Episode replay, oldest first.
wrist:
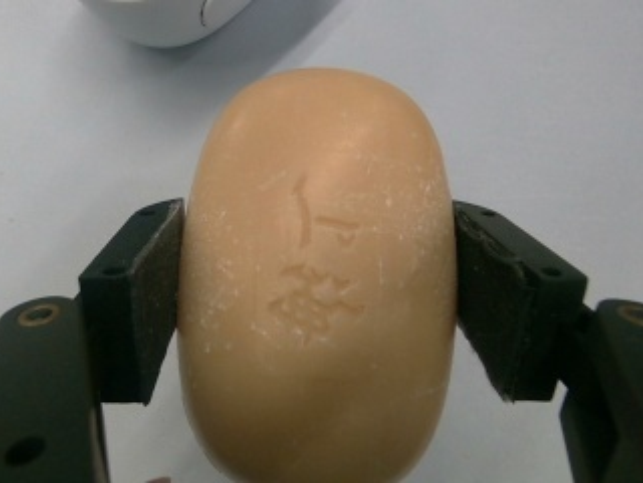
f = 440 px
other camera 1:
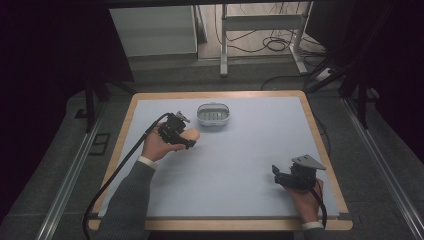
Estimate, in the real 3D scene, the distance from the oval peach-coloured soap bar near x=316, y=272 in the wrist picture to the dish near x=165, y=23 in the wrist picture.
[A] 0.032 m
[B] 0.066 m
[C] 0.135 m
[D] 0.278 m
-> [C] 0.135 m
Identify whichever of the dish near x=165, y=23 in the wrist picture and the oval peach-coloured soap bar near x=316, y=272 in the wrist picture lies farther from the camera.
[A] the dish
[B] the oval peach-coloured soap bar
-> [A] the dish
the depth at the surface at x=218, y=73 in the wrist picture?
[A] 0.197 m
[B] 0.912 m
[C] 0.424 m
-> [A] 0.197 m
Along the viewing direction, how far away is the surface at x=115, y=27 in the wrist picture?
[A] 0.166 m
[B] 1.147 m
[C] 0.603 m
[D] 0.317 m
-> [A] 0.166 m
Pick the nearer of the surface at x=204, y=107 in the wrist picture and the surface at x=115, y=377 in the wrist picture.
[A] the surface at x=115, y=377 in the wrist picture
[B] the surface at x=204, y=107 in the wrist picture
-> [A] the surface at x=115, y=377 in the wrist picture
